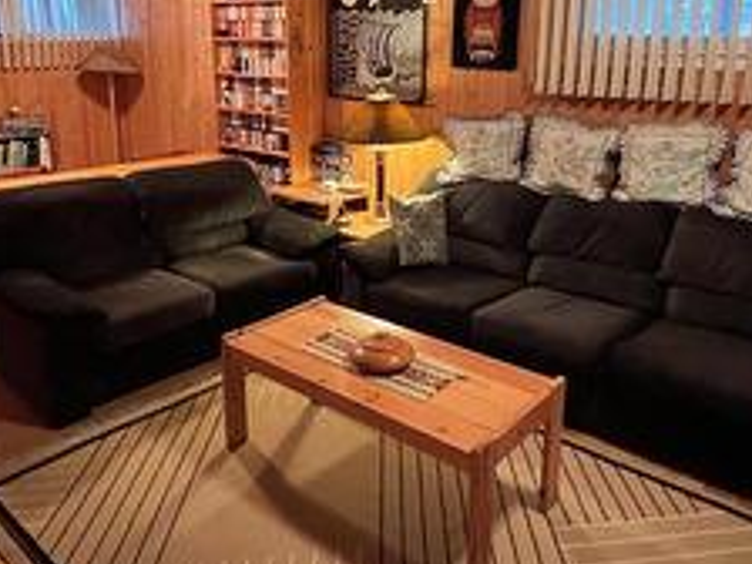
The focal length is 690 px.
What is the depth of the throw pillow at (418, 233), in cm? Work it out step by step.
Endpoints: (418, 194), (418, 266)
Real span ≈ 36.9 cm
Span in pixels = 266 - 194 = 72 px
Depth = focal length × real span / span in pixels = 690 × 36.9 / 72 = 353.6 cm
